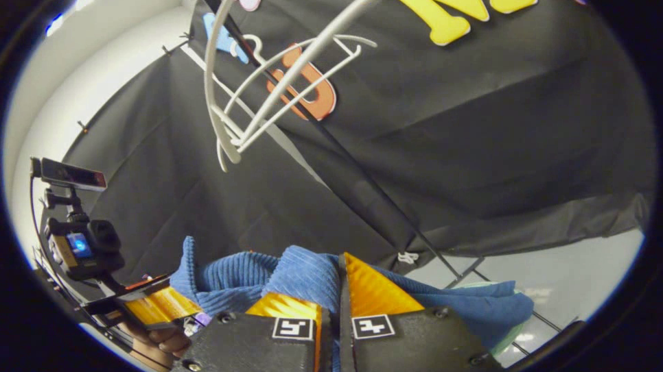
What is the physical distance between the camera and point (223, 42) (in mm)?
665

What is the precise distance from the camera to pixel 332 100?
2.281ft

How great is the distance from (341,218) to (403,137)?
1.795ft

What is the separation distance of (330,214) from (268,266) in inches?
35.32

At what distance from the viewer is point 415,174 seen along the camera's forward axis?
2.530 feet

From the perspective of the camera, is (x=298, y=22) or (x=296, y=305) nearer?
(x=296, y=305)

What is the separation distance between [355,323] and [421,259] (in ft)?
3.688

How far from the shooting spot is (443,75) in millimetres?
440

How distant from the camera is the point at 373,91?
0.593 meters

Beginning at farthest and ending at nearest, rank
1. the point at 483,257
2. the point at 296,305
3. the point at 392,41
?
the point at 483,257, the point at 392,41, the point at 296,305

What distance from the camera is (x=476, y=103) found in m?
0.447

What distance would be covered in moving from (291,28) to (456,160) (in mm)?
731

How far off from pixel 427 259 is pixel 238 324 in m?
1.152

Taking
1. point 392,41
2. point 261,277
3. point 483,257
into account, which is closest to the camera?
point 261,277

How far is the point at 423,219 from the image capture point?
95.1 cm

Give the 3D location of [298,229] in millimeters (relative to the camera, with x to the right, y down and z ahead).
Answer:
(-158, 237, 1023)

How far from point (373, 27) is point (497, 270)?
113.2 centimetres

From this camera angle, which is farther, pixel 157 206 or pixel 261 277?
pixel 157 206

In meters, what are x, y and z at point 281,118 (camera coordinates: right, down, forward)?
(-0.224, -0.335, 0.907)

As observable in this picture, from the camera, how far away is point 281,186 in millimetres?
958

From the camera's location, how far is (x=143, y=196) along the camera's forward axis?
0.866m

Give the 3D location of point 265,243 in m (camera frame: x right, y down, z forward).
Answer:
(-0.336, 0.342, 1.061)

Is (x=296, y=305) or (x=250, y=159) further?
(x=250, y=159)
